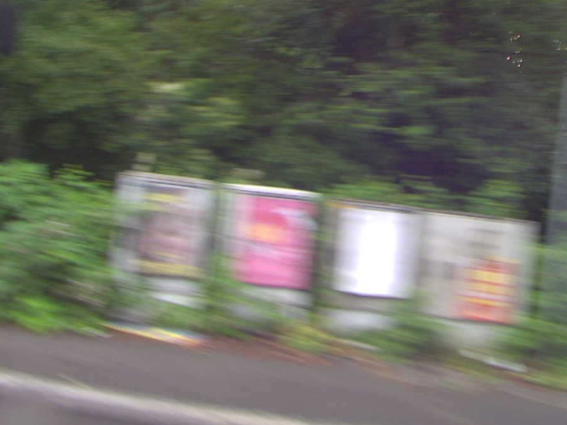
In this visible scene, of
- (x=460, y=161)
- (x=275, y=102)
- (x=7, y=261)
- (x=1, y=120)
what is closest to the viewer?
(x=7, y=261)

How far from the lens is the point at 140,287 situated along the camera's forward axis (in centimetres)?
631

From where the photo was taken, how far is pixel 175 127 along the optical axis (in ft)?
32.8

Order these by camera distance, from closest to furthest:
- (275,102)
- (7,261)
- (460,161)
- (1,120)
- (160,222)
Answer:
(7,261), (160,222), (1,120), (460,161), (275,102)

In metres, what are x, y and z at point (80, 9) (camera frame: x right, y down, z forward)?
(-4.14, -4.06, 13.81)

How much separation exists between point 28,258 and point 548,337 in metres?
5.10

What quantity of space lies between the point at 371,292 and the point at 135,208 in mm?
2423

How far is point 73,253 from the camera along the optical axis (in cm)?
592

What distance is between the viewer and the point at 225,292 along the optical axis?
20.9ft

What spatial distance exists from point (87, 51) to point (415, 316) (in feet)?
20.9

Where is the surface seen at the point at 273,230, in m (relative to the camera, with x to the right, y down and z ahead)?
(-0.08, 0.18, 6.37)

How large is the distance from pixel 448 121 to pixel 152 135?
4.72m

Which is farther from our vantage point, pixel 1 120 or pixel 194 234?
pixel 1 120

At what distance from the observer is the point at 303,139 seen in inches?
467

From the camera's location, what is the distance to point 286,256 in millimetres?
6395

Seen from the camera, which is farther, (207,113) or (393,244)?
(207,113)

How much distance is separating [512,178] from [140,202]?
6.08 metres

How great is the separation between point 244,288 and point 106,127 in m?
4.87

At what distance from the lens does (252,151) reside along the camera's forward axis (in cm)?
1029

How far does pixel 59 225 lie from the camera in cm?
755

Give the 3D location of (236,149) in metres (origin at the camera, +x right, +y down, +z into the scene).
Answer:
(-0.79, -1.08, 11.37)

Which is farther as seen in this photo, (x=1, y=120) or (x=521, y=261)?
(x=1, y=120)

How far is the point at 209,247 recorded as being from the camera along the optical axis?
6.73 metres
